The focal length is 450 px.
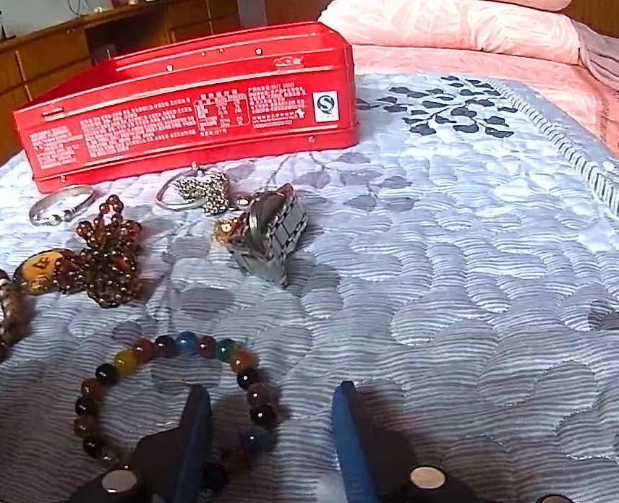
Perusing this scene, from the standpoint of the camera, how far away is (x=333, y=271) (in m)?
0.18

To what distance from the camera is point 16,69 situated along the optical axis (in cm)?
133.2

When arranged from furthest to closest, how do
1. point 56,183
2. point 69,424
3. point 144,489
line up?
1. point 56,183
2. point 69,424
3. point 144,489

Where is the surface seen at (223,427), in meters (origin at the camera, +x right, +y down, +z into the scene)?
(-0.024, 0.051, 0.120)

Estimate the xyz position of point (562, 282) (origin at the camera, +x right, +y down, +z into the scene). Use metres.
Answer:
(0.104, 0.011, 0.160)

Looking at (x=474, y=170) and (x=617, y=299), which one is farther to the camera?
(x=474, y=170)

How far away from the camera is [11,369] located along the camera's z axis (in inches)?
5.62

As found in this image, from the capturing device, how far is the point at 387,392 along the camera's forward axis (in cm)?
12.6

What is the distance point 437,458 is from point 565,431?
0.133 ft

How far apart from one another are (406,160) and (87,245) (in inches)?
7.44

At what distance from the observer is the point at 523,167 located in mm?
252

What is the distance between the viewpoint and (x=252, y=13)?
3664 millimetres

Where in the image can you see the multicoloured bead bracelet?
(163, 391)

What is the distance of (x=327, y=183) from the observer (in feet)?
0.82

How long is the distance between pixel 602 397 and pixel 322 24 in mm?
432

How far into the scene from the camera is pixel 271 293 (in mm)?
173

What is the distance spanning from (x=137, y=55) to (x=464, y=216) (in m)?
0.41

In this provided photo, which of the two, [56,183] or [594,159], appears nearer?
[594,159]
